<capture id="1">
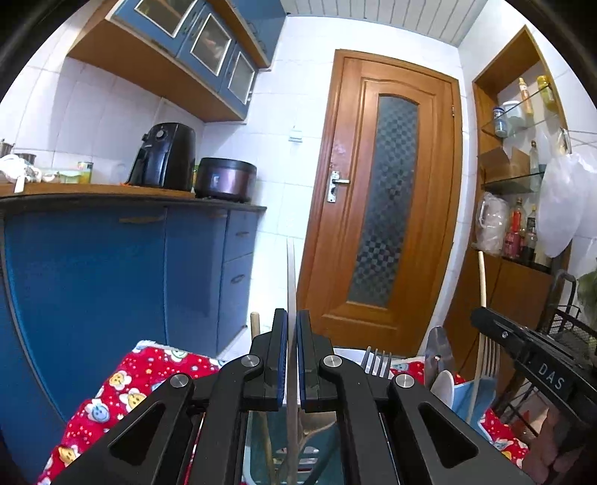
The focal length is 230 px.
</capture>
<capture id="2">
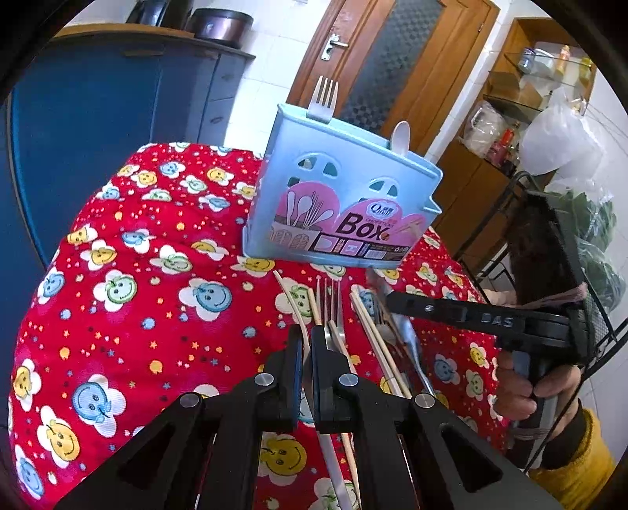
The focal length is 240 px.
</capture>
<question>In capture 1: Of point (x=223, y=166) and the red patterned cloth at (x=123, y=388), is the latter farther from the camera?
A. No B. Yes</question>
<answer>A.</answer>
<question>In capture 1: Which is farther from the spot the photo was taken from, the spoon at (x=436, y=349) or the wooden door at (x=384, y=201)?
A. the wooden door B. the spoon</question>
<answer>A.</answer>
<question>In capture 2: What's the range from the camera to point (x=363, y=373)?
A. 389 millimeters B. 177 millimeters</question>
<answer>B.</answer>
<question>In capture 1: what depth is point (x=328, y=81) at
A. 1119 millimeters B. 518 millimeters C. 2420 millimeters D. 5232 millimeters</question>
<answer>A.</answer>
